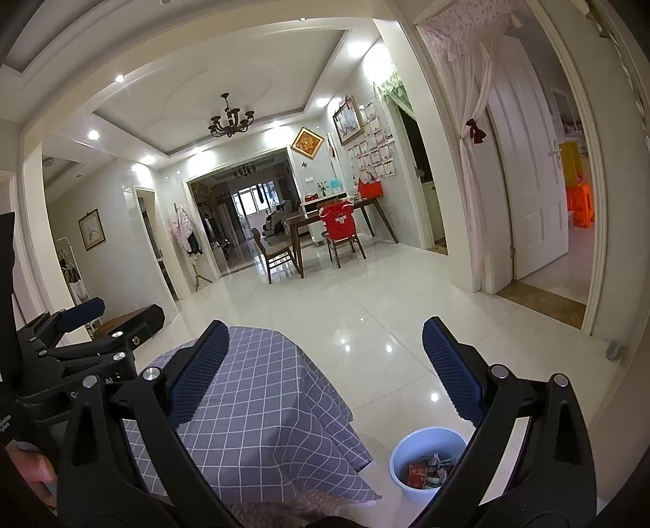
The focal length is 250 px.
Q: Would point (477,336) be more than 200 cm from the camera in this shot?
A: No.
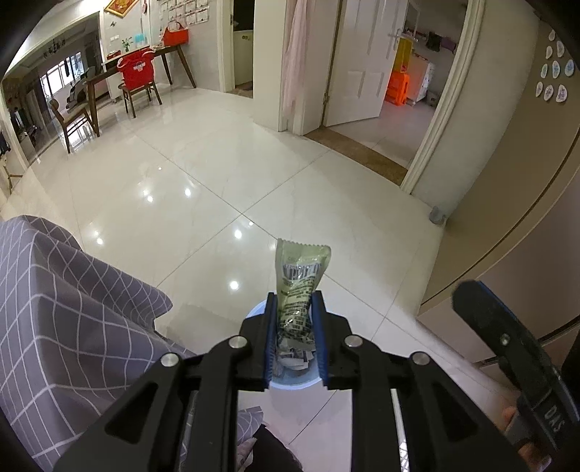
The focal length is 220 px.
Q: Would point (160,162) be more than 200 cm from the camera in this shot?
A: No.
